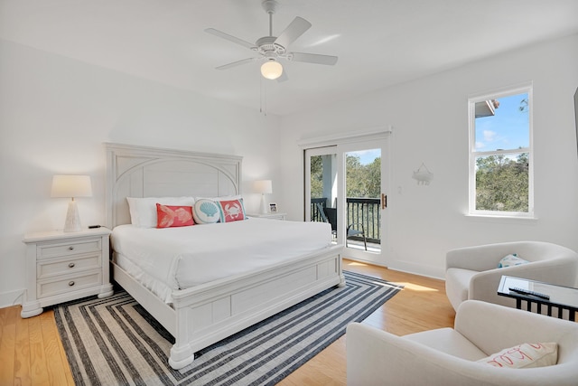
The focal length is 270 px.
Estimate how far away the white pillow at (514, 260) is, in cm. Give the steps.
Edge pixels: (497, 266), (528, 261)
True span ≈ 26.6 cm
Span in pixels = √((528 - 497)² + (266 - 261)²) = 31 px
Distance from the camera = focal length · true span / span in pixels = 270 · 26.6 / 31 = 231.7 cm
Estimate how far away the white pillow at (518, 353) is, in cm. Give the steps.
Edge pixels: (477, 360), (558, 358)
True span ≈ 27.2 cm
Span in pixels = √((558 - 477)² + (360 - 358)²) = 81 px
Distance from the camera = focal length · true span / span in pixels = 270 · 27.2 / 81 = 90.7 cm
